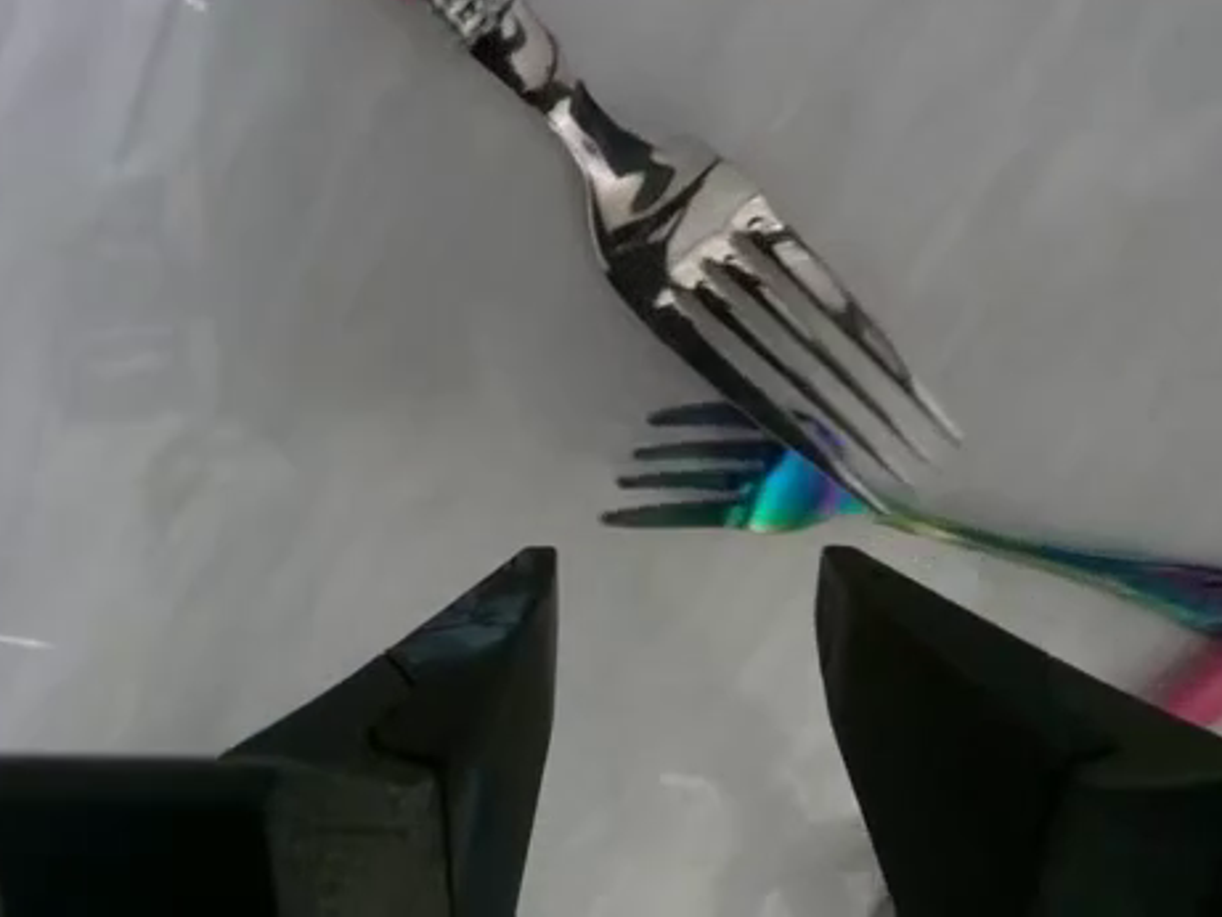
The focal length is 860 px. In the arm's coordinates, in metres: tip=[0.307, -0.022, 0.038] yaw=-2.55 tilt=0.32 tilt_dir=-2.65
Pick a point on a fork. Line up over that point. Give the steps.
Fork: at (735, 292)
Where the gripper would land: (592, 482)
Offset right in the image ≈ 0.023 m
Offset up in the image ≈ 0.030 m
Image right, in the arm's axes = (cos(yaw), sin(yaw)) = (cos(-2.55), sin(-2.55)) = (-0.830, -0.558)
Image up, in the arm's axes = (-sin(yaw), cos(yaw)) = (0.558, -0.830)
Move = offset right × image right + offset up × image up = 0.023 × (-0.830, -0.558) + 0.030 × (0.558, -0.830) = (-0.002, -0.038) m
Goal = tip + move = (0.307, -0.022) + (-0.002, -0.038) = (0.305, -0.060) m
Length of the move = √((-0.002)² + (-0.038)²) = 0.038 m
Lined up before moving (within 0.02 m)? 0.038 ≥ 0.02, so no
